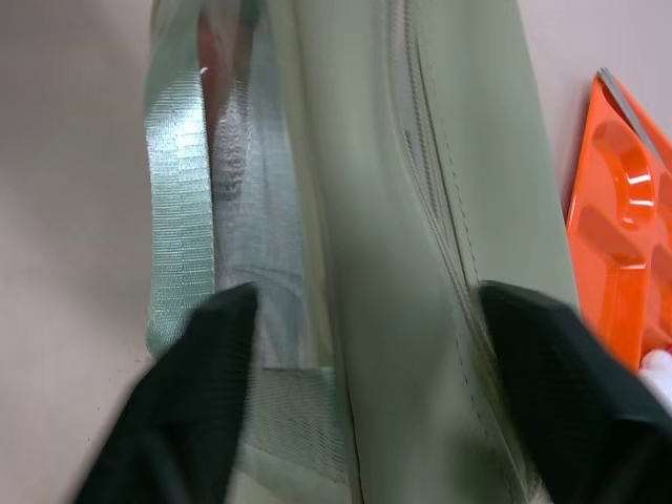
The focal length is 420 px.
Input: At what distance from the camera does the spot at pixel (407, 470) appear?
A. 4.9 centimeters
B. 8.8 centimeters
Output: B. 8.8 centimeters
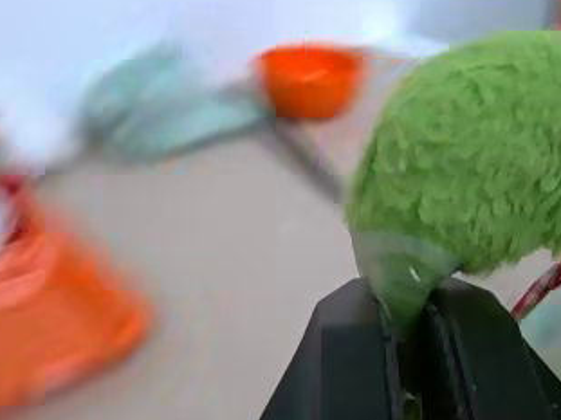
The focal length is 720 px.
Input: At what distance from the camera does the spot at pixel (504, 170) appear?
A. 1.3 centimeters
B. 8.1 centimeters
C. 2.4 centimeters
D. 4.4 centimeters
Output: B. 8.1 centimeters
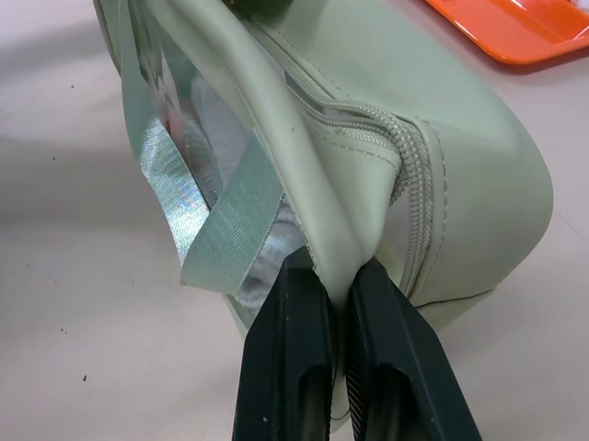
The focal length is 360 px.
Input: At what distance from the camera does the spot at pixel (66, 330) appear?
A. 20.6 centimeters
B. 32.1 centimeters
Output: A. 20.6 centimeters
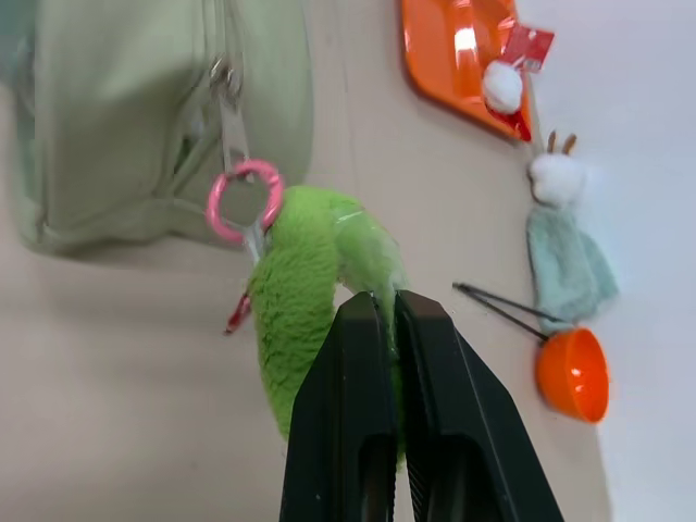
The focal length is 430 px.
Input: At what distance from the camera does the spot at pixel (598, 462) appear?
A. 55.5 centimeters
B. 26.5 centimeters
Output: A. 55.5 centimeters
